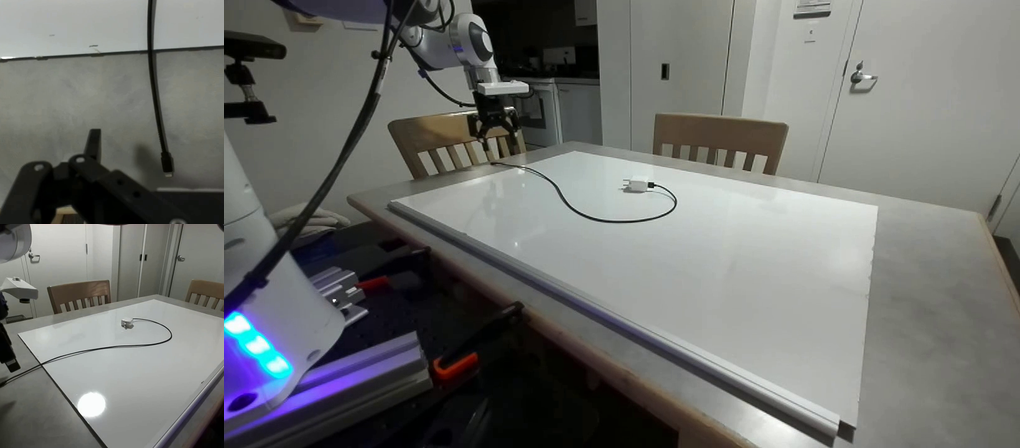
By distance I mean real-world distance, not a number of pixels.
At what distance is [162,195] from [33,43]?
17.2 cm

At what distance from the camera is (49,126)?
0.219 m

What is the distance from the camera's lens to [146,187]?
8.94 inches

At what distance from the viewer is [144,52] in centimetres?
20.4

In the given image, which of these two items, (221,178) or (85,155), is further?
(221,178)

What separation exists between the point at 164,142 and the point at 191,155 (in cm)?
3.1

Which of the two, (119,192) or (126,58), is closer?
(119,192)

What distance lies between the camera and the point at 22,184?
9.7cm

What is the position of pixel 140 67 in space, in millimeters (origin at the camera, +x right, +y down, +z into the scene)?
(26, -40, 207)

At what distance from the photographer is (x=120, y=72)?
8.19 inches

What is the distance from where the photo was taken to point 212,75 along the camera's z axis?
205 millimetres

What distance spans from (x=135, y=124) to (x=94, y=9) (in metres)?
0.106

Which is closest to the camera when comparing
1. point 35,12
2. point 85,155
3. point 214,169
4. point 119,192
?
point 119,192

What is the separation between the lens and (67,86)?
0.696 feet

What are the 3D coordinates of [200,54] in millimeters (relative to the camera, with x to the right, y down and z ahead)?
(78, -51, 202)

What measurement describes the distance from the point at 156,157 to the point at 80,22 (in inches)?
5.51

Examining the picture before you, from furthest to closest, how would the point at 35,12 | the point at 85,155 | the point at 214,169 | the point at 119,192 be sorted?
the point at 214,169
the point at 35,12
the point at 85,155
the point at 119,192

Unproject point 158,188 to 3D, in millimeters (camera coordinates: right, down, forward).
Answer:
(45, 75, 227)

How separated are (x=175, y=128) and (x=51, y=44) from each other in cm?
13.5

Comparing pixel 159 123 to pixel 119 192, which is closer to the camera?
pixel 119 192

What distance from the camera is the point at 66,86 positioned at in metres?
0.212

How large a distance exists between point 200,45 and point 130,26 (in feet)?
0.207

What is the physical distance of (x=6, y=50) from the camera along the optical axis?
0.206 metres
